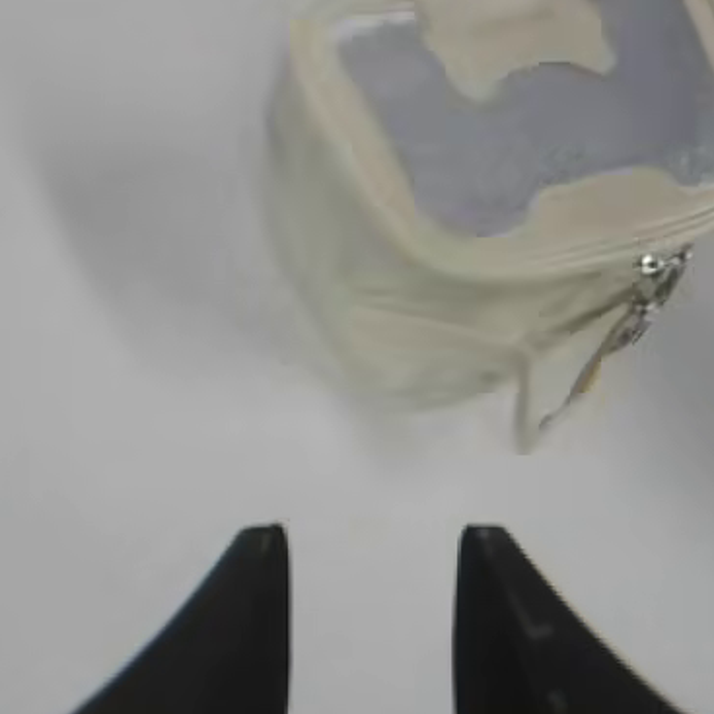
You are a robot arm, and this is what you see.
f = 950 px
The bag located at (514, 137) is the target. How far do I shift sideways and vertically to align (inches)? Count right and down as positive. [+2.2, -0.6]
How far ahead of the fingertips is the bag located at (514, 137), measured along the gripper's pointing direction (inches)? 10.3
